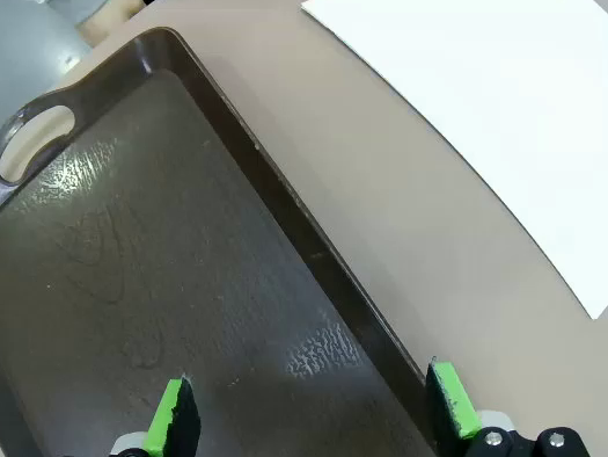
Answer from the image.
The point at (379, 153) — depth?
Answer: 25.3 cm.
What's the distance to the point at (515, 407) from the camera position?
Answer: 21.2 cm.
Which is nearer in depth, the point at (313, 122) or the point at (257, 432)?
Answer: The point at (257, 432).
the depth at the point at (495, 186)?
Answer: 24.0 cm.
Estimate depth: the point at (372, 386).
Answer: 22.2 cm.
